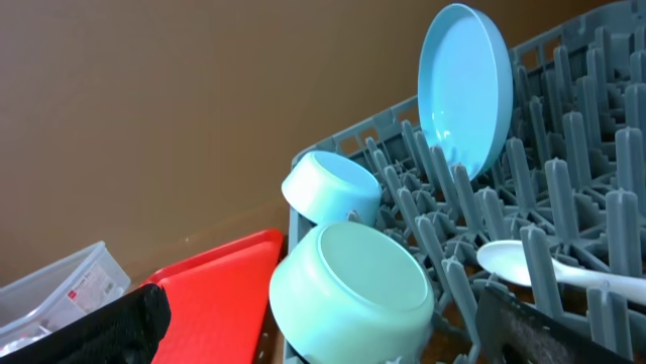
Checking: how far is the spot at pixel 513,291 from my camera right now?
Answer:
Roughly 10.2 in
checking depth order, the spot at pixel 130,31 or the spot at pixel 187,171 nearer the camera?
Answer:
The spot at pixel 130,31
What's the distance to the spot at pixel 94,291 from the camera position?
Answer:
Roughly 21.3 in
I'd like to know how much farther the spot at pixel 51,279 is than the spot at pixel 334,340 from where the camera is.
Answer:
Roughly 17.5 in
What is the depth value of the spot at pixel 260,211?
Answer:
Roughly 24.6 in
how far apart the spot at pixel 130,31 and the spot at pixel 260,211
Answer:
Roughly 14.4 in
